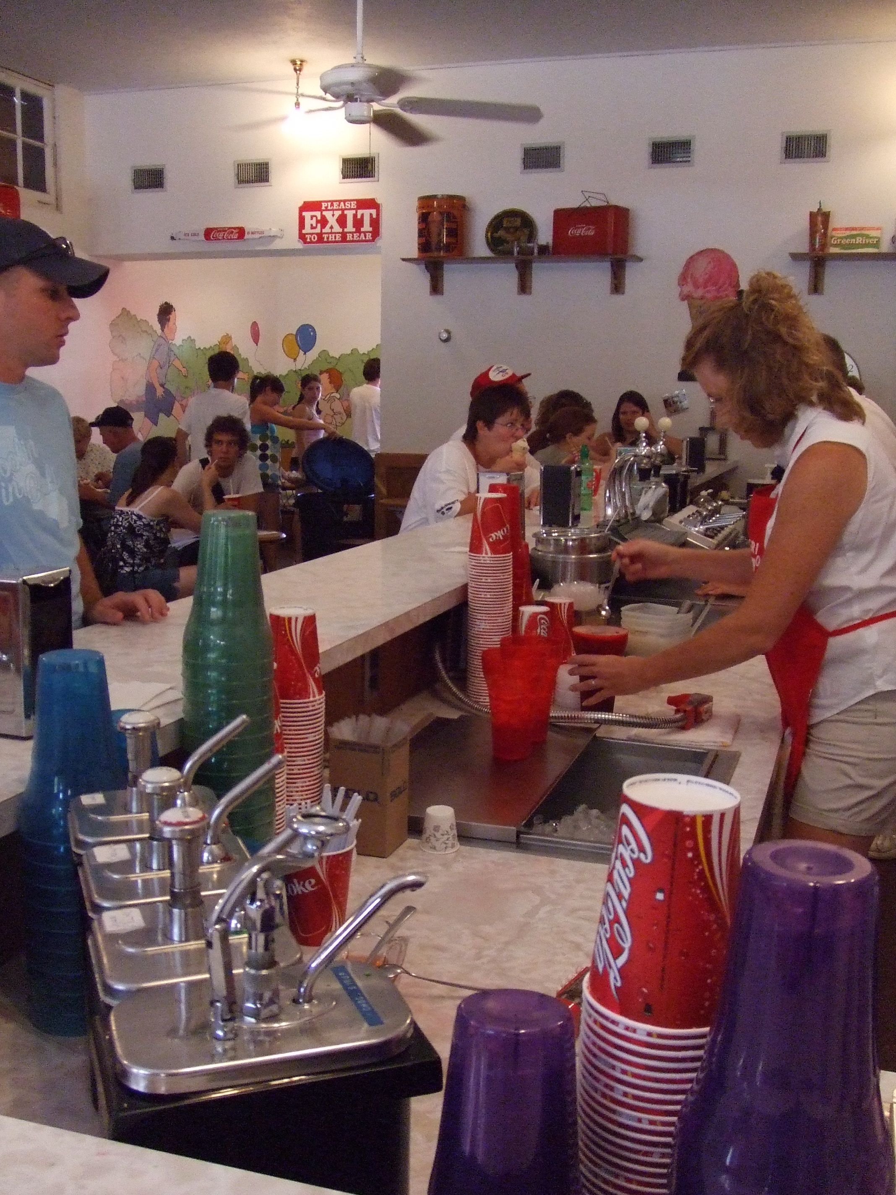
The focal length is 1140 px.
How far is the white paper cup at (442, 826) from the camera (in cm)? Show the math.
Opposite edges: (440, 804), (440, 853)
Physical size ≈ 7.6 cm
Size in the image = 853 - 804 = 49 px
Depth = focal length × physical size / size in the image = 1140 × 7.6 / 49 = 176.8 cm
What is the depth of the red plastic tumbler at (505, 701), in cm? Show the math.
Opposite edges: (502, 640), (516, 760)
Physical size ≈ 23.2 cm
Size in the image = √((516 - 502)² + (760 - 640)²) = 121 px
Depth = focal length × physical size / size in the image = 1140 × 23.2 / 121 = 218.6 cm
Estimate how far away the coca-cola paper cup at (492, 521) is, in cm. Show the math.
Opposite edges: (489, 493), (489, 556)
Physical size ≈ 13.7 cm
Size in the image = 556 - 493 = 63 px
Depth = focal length × physical size / size in the image = 1140 × 13.7 / 63 = 247.9 cm
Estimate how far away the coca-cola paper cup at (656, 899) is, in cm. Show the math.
Opposite edges: (694, 776), (649, 1025)
Physical size ≈ 15.6 cm
Size in the image = √((694 - 649)² + (1025 - 776)²) = 253 px
Depth = focal length × physical size / size in the image = 1140 × 15.6 / 253 = 70.3 cm
